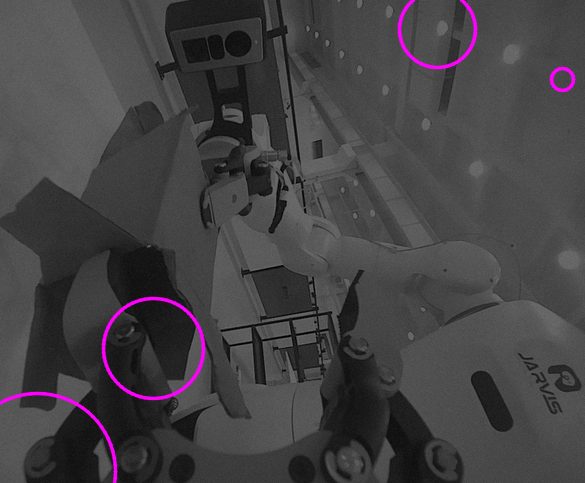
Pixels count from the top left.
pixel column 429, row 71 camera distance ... 482 centimeters
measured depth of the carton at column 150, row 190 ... 12 centimeters
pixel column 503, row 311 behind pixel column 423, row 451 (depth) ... 35 centimeters
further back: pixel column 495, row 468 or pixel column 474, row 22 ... pixel column 474, row 22
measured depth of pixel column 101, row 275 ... 9 centimeters
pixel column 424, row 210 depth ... 540 centimeters
